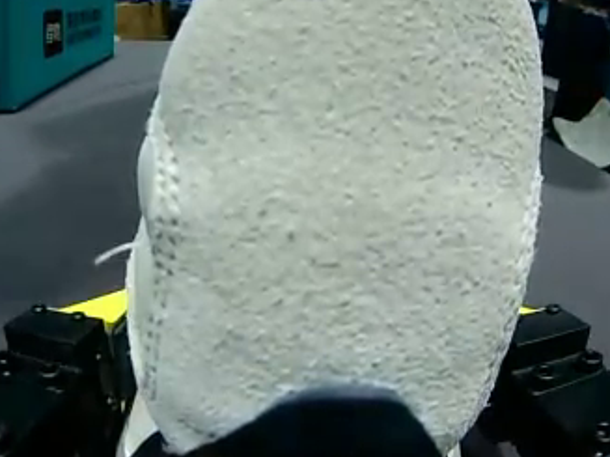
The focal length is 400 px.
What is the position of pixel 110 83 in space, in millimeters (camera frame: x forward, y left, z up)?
(443, 254, 177)

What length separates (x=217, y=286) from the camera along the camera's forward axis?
2.05 inches

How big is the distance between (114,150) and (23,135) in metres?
0.101

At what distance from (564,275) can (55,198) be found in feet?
0.951

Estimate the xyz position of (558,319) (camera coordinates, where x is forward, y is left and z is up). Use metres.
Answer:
(0.074, -0.055, -0.023)

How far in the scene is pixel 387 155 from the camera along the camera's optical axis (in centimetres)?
4.9

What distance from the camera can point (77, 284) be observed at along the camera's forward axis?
0.487ft

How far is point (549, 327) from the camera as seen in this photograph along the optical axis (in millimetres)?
71

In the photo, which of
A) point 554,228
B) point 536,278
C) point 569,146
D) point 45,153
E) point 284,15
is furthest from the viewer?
point 569,146

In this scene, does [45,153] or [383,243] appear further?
[45,153]

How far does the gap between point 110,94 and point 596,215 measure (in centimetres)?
49.2

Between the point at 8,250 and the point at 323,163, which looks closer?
the point at 323,163

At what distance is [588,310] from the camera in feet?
0.512

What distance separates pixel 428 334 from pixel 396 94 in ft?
0.109

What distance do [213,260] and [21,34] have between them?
0.413 m

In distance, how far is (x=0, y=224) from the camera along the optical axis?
16.9cm

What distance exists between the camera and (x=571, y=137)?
1.790 meters

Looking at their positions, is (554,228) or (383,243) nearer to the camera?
(383,243)

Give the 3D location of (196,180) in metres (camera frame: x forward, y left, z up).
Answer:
(0.051, 0.014, 0.006)

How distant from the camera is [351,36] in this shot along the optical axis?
0.047 m

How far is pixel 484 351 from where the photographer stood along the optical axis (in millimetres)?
54

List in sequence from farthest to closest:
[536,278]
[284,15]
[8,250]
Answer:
1. [536,278]
2. [8,250]
3. [284,15]

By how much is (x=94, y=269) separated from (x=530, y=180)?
6.62 inches
